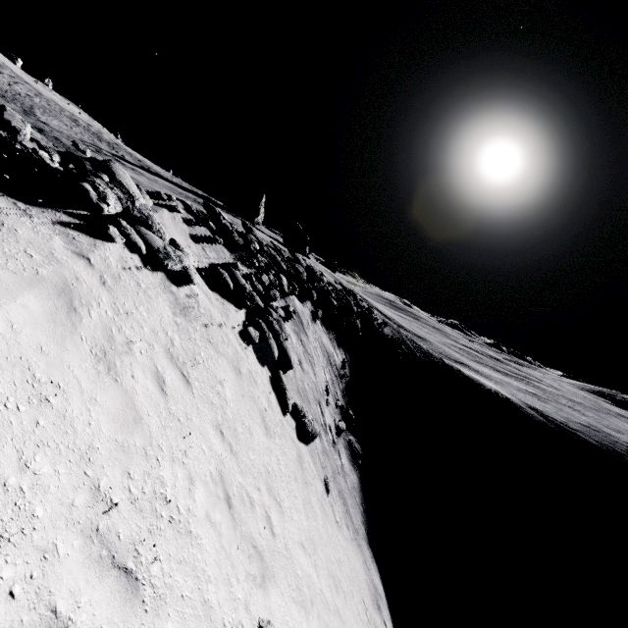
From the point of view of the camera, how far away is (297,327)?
66.3 feet

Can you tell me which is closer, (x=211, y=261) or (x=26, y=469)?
(x=26, y=469)

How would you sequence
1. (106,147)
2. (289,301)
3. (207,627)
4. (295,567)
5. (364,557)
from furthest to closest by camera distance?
(106,147) > (289,301) > (364,557) > (295,567) > (207,627)

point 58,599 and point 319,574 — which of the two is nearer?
point 58,599

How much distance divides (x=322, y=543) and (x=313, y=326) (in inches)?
521

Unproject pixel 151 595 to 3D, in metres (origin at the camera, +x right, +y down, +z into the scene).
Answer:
(-2.30, 3.98, 4.45)

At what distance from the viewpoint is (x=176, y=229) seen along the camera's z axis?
12.5 m

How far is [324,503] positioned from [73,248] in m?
13.1

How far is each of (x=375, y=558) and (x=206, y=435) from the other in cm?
1436

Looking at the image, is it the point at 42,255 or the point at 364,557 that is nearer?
the point at 42,255

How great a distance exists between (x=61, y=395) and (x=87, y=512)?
1618mm

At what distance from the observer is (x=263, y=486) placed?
940 cm

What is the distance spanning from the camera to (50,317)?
491 cm

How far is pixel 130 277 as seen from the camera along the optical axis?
301 inches

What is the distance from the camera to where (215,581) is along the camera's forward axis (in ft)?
19.0

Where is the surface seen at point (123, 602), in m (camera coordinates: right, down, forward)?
(-2.45, 3.72, 4.04)

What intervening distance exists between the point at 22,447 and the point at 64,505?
883 mm

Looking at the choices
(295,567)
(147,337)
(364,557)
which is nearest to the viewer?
(147,337)

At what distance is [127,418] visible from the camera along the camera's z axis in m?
5.50

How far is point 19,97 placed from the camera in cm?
3397

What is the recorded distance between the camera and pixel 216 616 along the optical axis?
17.8ft

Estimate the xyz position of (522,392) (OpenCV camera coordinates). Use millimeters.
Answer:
(46692, 17468, 70312)

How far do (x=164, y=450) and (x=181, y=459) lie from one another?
1.65 ft
